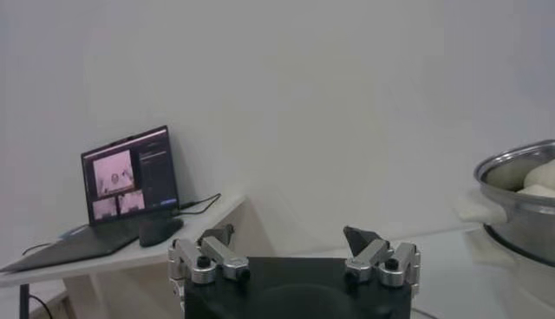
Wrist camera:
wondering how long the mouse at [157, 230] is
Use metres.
About 0.091 metres.
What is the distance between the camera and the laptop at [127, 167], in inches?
Roughly 35.1 inches.
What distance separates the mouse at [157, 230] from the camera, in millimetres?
Maybe 584 millimetres.
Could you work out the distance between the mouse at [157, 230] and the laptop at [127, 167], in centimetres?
Estimated: 40.0 centimetres.
